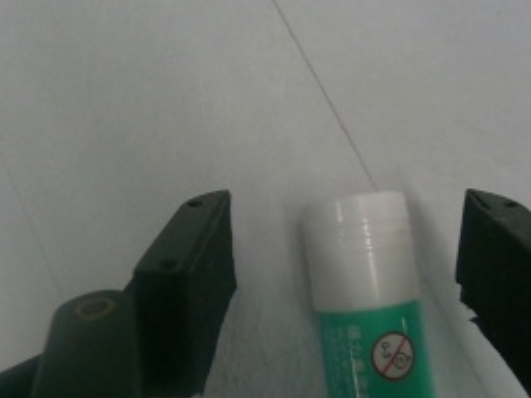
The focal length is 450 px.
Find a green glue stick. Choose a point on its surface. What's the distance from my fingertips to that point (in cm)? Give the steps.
Where the fingertips would meet: pixel (341, 224), depth ≈ 11.2 cm
Green glue stick: pixel (357, 226), depth ≈ 9.9 cm
Forward = object depth - fingertip depth = 9.9 - 11.2 = -1.3 cm
Right of the fingertips ≈ 0.2 cm
Down from the fingertips ≈ 0.0 cm
Total distance = √(forward² + right² + down²) = √((-1.3)² + 0.2² + 0.0²) = 1.3 cm
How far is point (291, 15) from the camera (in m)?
0.133
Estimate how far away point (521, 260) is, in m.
0.074
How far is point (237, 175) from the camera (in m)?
0.128
